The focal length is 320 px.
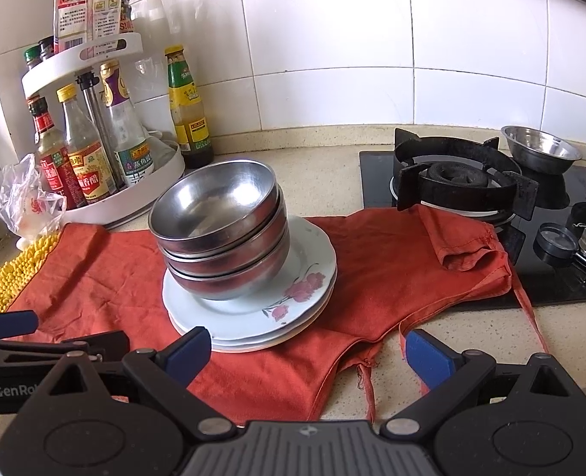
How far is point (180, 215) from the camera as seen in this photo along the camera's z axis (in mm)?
273

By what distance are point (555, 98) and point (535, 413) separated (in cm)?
77.6

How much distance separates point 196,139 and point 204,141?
0.74 inches

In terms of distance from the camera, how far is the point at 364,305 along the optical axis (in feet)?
0.91

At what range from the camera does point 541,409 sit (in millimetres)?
47

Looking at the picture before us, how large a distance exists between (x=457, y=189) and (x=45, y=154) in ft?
1.98

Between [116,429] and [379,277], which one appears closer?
[116,429]

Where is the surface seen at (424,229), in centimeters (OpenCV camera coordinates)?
(15.2, -1.1, 35.0)

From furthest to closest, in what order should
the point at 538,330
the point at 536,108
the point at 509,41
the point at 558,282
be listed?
1. the point at 536,108
2. the point at 509,41
3. the point at 558,282
4. the point at 538,330

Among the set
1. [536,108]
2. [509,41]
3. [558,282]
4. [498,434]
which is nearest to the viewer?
[498,434]

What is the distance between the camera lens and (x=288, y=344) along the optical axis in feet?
0.83

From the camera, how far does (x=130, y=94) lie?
630 mm

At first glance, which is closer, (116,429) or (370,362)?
(116,429)

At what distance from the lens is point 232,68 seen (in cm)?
58.4

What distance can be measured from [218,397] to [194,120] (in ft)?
1.73

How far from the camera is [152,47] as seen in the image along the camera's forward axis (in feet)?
1.84

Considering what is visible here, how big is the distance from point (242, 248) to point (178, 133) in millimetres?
478

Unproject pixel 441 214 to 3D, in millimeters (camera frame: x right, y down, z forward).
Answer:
(175, -29, 352)

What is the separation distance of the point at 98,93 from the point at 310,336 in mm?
573

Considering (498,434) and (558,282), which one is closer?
(498,434)

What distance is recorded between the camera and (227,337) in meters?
0.24

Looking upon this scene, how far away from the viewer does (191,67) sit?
1.928 feet

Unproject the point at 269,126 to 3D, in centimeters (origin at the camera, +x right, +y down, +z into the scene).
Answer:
(-5.1, -23.8, 65.2)
